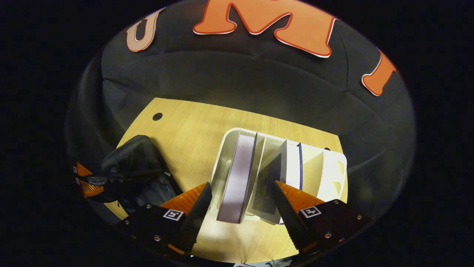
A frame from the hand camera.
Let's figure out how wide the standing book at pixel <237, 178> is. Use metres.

0.029 m

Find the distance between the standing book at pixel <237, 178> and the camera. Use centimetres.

14.9 cm

